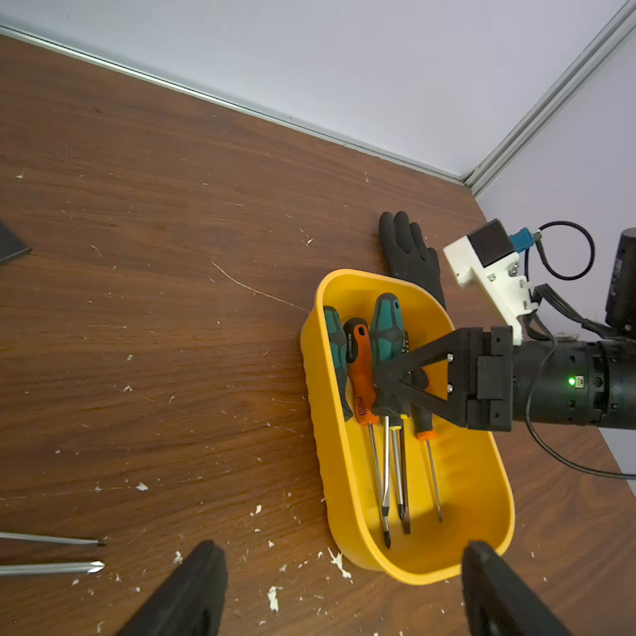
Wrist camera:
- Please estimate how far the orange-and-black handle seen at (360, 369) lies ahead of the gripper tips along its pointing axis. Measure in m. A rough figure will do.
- Around 0.24 m forward.
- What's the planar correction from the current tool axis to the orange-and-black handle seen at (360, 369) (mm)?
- Move 20 mm right and 90 mm down.
